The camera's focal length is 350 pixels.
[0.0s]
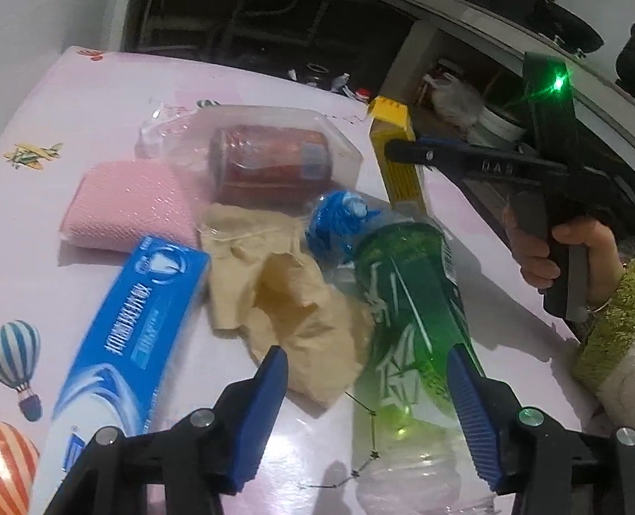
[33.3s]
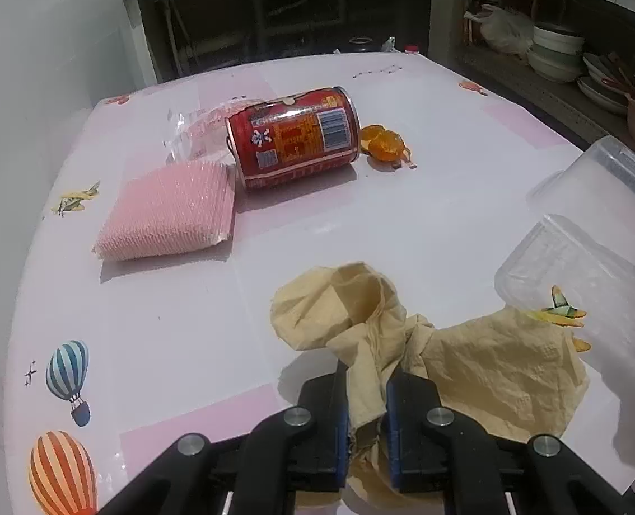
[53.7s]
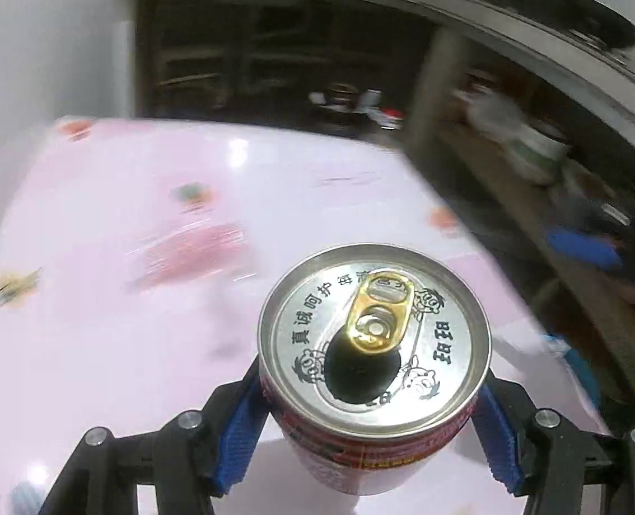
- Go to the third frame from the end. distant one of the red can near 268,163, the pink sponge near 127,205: The red can.
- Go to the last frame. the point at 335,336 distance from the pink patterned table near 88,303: 273 millimetres.
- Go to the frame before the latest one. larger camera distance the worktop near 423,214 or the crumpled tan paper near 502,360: The worktop.
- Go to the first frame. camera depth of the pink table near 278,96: 471 millimetres.
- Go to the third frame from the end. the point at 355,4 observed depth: 1166 millimetres.
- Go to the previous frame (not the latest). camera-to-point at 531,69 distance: 750 millimetres.
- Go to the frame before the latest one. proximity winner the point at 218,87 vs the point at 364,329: The point at 364,329.
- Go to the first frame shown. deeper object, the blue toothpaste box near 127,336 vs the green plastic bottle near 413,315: The green plastic bottle.
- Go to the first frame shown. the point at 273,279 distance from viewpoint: 193 millimetres.
